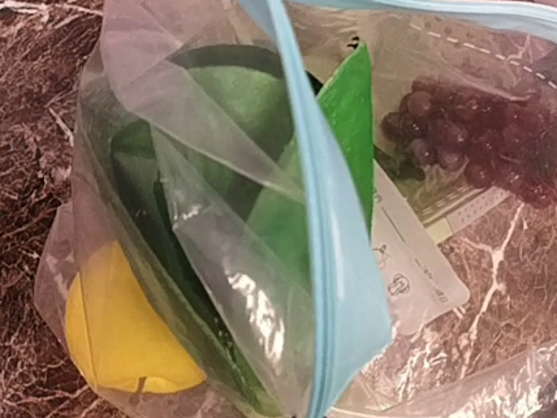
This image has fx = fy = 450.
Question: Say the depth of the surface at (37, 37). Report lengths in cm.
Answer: 26.2

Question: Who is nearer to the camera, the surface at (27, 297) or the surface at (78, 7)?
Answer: surface at (27, 297)

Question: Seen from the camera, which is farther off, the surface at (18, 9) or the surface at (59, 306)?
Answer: surface at (18, 9)

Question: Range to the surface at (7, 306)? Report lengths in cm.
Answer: 21.5

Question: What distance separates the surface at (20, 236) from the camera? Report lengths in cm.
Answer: 22.8

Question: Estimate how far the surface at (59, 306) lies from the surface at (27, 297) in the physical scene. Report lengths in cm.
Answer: 1.9

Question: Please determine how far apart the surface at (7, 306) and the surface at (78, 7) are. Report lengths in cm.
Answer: 20.9

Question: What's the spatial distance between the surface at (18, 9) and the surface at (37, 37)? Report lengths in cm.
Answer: 3.1

